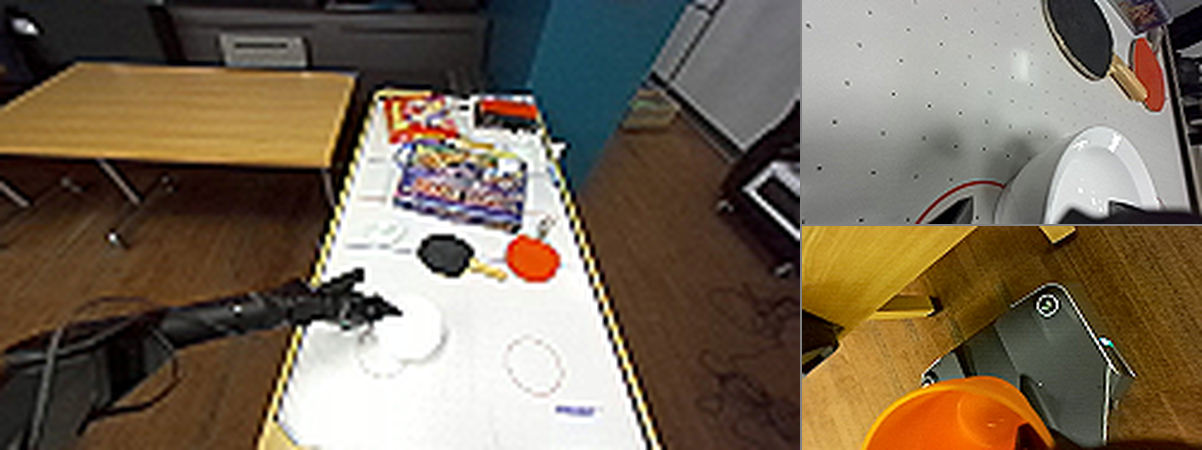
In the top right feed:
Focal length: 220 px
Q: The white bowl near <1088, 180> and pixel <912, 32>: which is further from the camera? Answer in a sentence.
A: Checking the white bowl near <1088, 180> against pixel <912, 32>, the farther from the camera turns out to be the white bowl near <1088, 180>.
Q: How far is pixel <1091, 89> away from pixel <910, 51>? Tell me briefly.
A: The distance from pixel <1091, 89> to pixel <910, 51> is 270 millimetres.
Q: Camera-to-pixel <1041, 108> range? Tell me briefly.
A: The camera is separated from pixel <1041, 108> by 253 millimetres.
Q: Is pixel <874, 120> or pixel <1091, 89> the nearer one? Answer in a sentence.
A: Weighing pixel <874, 120> against pixel <1091, 89> for camera distance, the nearer is pixel <874, 120>.
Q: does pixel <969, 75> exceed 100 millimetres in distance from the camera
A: yes
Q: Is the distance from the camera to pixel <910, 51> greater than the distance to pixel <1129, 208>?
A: yes
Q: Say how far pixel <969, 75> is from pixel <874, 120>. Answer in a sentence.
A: The segment joining pixel <969, 75> and pixel <874, 120> has a length of 88 millimetres.
